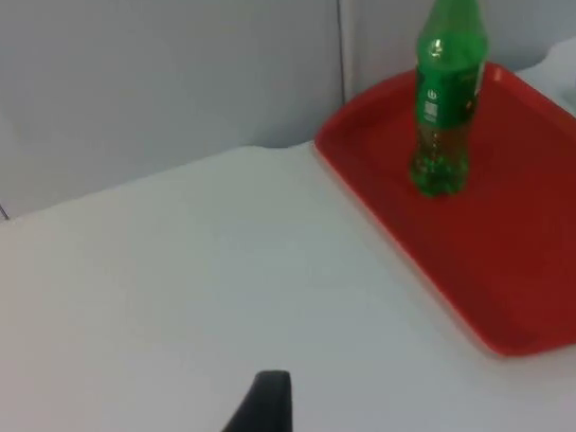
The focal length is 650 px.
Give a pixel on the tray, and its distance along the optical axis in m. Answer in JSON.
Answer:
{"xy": [539, 246], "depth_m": 0.598}

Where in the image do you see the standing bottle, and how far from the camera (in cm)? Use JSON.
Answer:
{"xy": [445, 87], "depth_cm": 55.5}

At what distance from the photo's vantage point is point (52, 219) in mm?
704

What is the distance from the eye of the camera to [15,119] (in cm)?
63.6

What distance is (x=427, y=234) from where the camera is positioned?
624 millimetres

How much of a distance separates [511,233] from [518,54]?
308 mm

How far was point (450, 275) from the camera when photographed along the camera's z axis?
584 millimetres

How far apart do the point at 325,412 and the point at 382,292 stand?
0.127 meters

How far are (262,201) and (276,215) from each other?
27 mm

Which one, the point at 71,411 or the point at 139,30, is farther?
the point at 139,30

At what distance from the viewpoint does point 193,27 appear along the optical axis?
2.087 feet

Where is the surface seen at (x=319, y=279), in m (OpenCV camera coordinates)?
(0.029, 0.059, 0.604)

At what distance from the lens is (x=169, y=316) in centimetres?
59.5

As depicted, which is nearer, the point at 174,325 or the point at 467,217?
the point at 174,325

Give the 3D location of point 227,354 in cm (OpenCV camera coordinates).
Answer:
(-5.2, 11.9, 55.9)

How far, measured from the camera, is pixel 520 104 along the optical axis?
74.5 centimetres

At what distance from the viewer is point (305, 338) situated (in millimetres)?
561

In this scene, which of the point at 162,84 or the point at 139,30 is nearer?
the point at 139,30

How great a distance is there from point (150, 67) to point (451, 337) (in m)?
0.383
